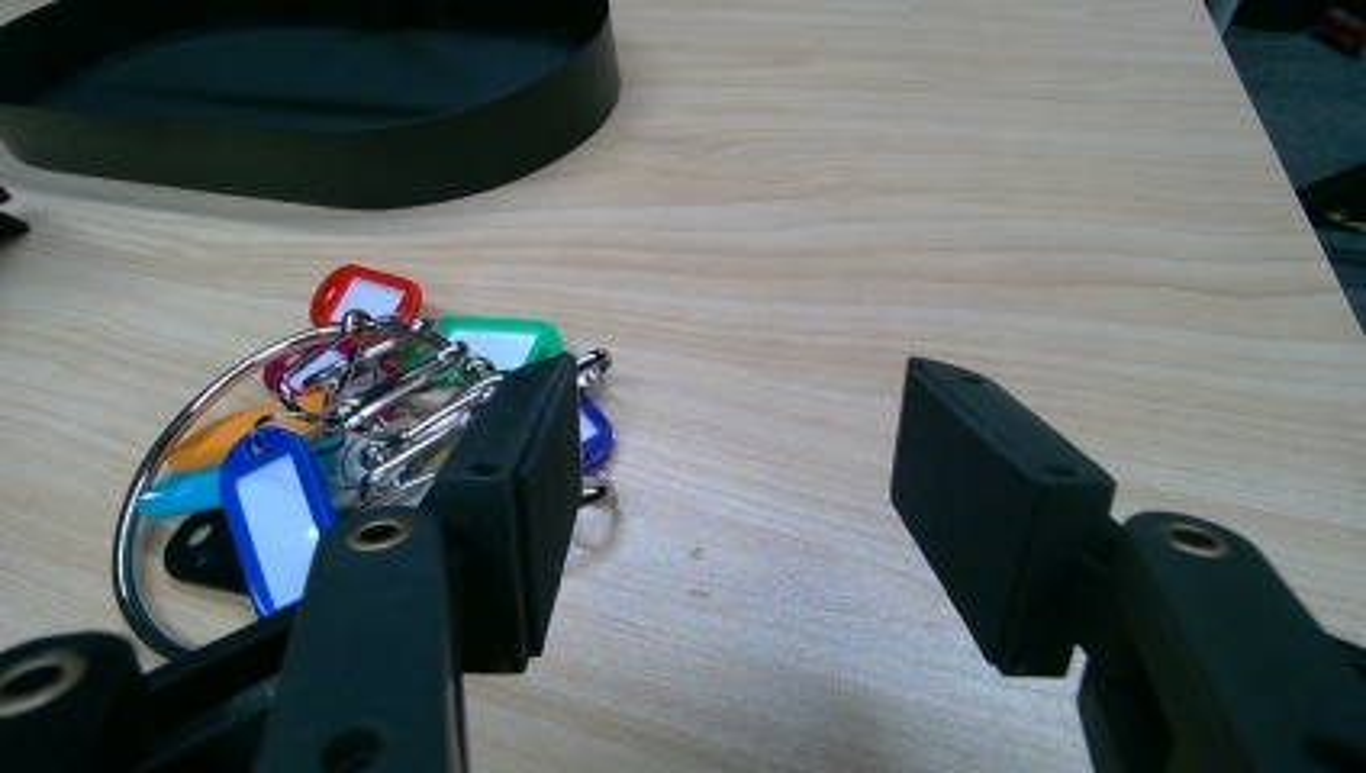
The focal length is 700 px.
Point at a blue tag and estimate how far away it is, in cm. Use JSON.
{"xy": [272, 484], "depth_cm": 14.0}
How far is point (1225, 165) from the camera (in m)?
0.22
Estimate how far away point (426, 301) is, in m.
0.21
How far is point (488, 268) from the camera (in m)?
0.22
